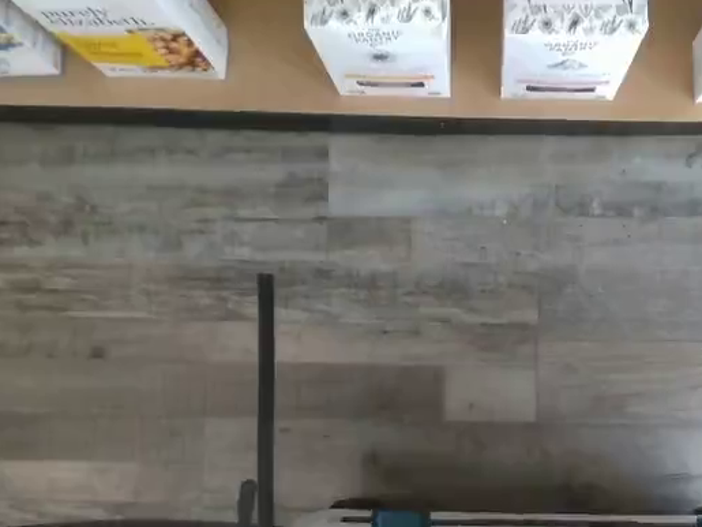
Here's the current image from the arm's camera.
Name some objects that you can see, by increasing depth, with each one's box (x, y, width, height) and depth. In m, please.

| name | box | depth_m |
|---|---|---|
| white box | [502, 0, 147, 100] | 0.730 |
| white box | [304, 0, 147, 97] | 0.749 |
| white box | [15, 0, 213, 79] | 0.787 |

